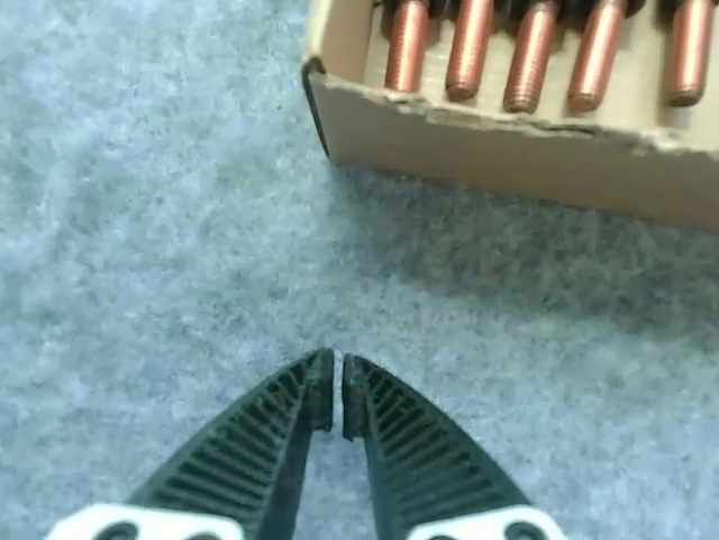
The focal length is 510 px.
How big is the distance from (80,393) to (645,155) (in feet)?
0.485

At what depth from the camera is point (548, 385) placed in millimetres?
137

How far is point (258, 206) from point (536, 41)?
8.9cm

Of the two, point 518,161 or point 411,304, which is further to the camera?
point 411,304

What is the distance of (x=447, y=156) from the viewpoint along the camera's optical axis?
121mm

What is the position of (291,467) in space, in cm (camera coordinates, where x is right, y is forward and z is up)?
(-1.5, 9.7, -3.8)

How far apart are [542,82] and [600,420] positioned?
9.3 centimetres

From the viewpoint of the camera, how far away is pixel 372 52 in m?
0.150

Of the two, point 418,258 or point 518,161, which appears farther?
point 418,258

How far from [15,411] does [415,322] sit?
0.110 m

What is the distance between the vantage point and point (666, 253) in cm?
14.2

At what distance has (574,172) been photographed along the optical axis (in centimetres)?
11.6

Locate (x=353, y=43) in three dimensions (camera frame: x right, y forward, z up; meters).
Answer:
(-0.005, 0.125, 0.056)

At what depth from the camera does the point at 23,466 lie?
13.4cm

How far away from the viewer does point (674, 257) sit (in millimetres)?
142

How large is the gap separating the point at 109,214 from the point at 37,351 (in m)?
0.042

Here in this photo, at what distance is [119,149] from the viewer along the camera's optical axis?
147mm

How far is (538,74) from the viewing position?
13.9 centimetres

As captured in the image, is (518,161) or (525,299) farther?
(525,299)

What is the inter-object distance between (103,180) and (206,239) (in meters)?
0.034

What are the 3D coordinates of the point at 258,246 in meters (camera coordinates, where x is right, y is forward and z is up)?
(-0.032, 0.142, 0.007)
